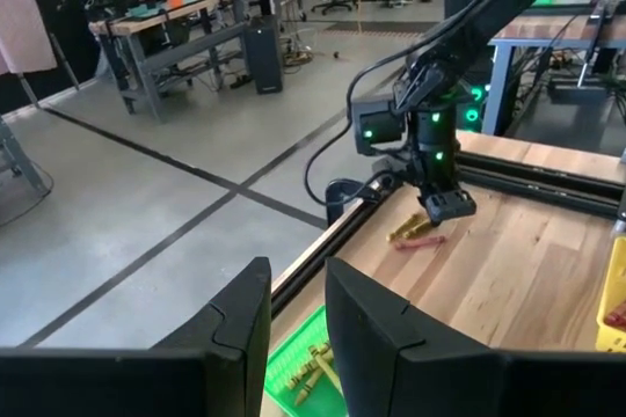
Input: Determine the lateral and vertical displacement of the end effector required to align it with the yellow bin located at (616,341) in the tool frame. Answer in m. Use a full sentence.
Output: The lateral and vertical move bringing the gripper in line with the yellow bin is 0.339 m to the right and 0.194 m down.
Input: Along the line the hand is pointing, how far ahead of the fingertips does the yellow bin lie? Answer in m. Use a full sentence.
Output: The approach depth from the fingertips to the yellow bin is about 0.210 m.
